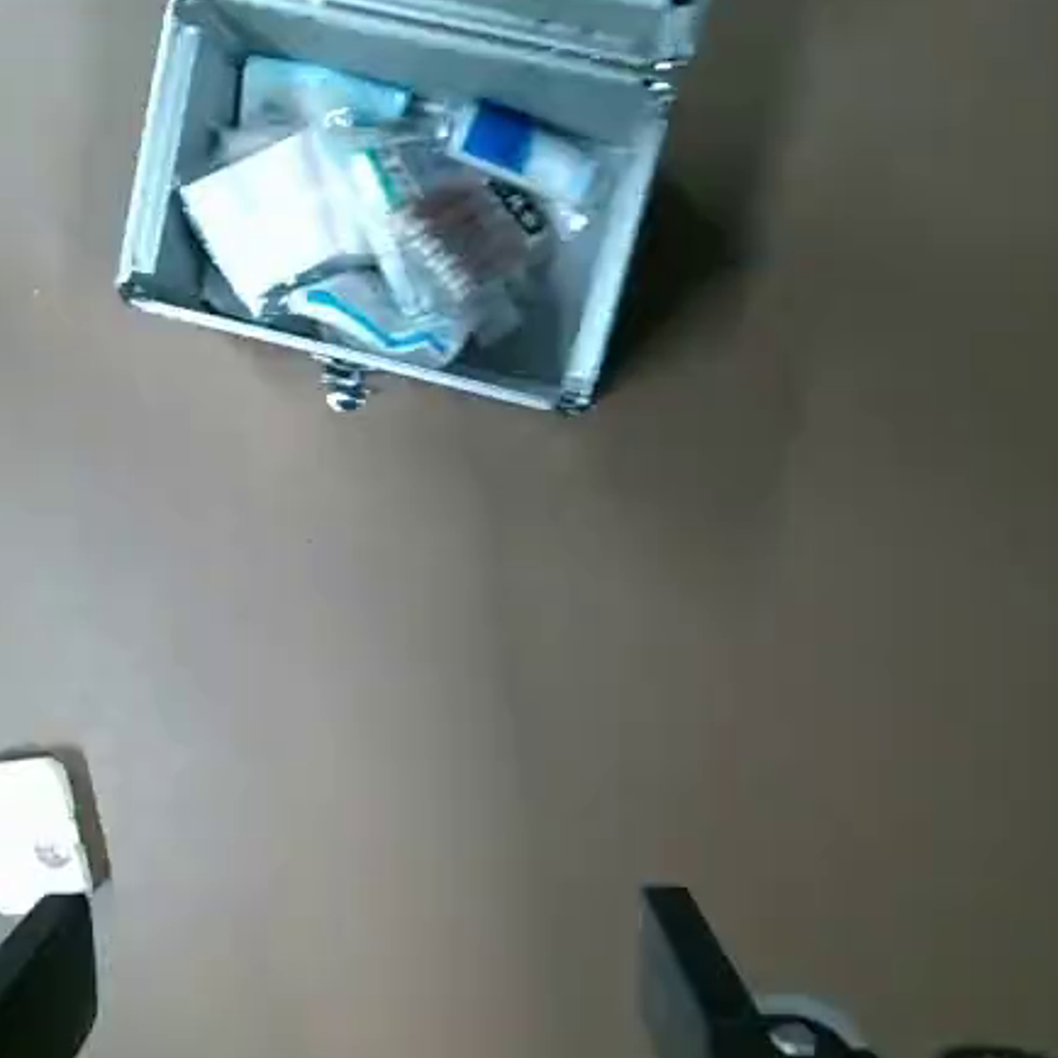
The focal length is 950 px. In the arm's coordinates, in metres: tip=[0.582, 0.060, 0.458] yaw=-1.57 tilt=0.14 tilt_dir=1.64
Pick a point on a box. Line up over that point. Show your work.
Box: pixel (588, 54)
Where the gripper would land: (518, 566)
Error right in the image ≈ 0.040 m
Error up in the image ≈ 0.255 m
Image right, in the arm's axes = (cos(yaw), sin(yaw)) = (cos(-1.57), sin(-1.57)) = (0.001, -1.000)
Image up, in the arm's axes = (-sin(yaw), cos(yaw)) = (1.000, 0.001)
Move = error right * image right + error up * image up = 0.040 * (0.001, -1.000) + 0.255 * (1.000, 0.001) = (0.255, -0.040) m
Goal = tip + move = (0.582, 0.060) + (0.255, -0.040) = (0.837, 0.020) m
Length of the move = sqrt(0.255^2 + (-0.040)^2) = 0.258 m
Lined up before moving (within 0.02 m)? 0.258 >= 0.02, so no
